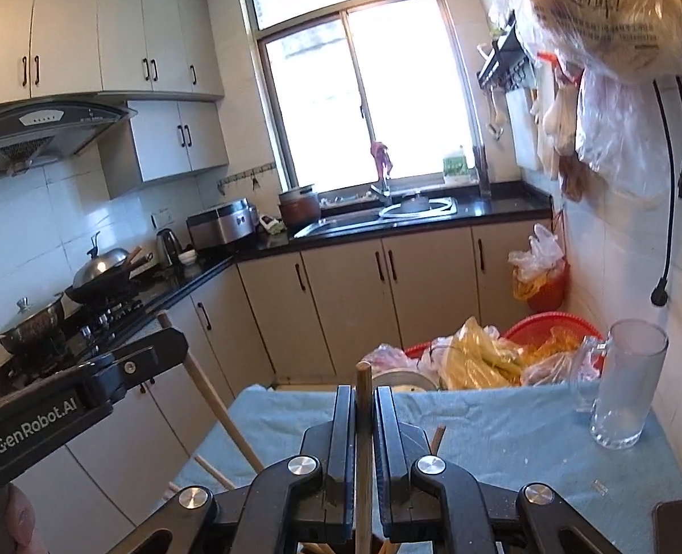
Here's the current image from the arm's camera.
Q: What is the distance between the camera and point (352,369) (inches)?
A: 67.1 inches
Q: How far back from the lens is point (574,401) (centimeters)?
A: 40.2 centimeters
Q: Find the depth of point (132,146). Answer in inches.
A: 52.7 inches
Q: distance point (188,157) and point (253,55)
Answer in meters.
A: 0.758 meters
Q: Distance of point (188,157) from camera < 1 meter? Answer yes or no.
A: no
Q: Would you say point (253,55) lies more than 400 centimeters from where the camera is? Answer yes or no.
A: no
